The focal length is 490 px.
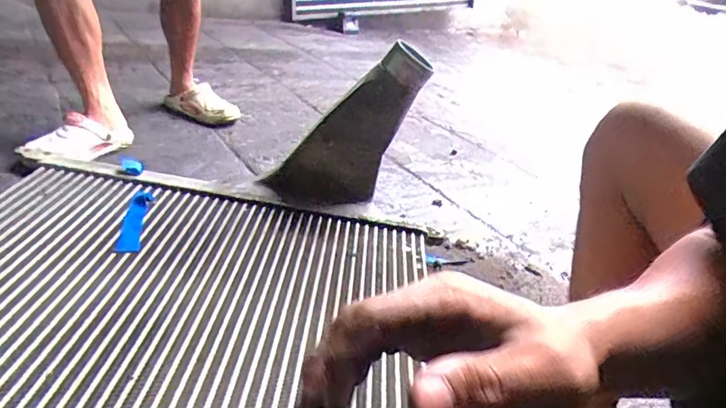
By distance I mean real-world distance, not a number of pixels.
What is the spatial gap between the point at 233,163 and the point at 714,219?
113.3 cm

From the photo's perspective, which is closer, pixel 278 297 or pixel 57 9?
pixel 278 297

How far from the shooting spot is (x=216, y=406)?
1.825ft

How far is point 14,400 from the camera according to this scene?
0.519 metres

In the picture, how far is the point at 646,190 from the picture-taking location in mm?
529

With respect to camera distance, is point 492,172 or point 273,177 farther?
point 492,172

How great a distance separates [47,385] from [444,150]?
131.7 centimetres

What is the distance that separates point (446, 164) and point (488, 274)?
566 millimetres

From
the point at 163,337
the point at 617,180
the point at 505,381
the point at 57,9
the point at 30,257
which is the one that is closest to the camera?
the point at 505,381

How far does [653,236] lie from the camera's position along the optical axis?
0.540 m

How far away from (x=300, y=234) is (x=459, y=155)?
861 millimetres

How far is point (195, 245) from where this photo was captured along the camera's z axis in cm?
80.4

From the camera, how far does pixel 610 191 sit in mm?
541

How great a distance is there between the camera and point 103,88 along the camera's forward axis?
1170 mm

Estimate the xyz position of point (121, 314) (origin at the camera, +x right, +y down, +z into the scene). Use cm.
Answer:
(-32.4, 14.8, 65.3)

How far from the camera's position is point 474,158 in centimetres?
161.8

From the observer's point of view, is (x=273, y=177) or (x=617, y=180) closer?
(x=617, y=180)

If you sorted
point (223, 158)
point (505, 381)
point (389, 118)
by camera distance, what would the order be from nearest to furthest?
point (505, 381) < point (389, 118) < point (223, 158)

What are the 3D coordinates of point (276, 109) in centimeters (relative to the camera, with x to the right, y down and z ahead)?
(-31.4, -34.3, 176.9)

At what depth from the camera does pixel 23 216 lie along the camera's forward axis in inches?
31.01

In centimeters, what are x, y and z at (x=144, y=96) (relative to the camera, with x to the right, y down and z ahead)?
(-84.5, -41.7, 188.9)

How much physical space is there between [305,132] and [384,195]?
1.883 feet

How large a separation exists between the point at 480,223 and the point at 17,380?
0.985 meters
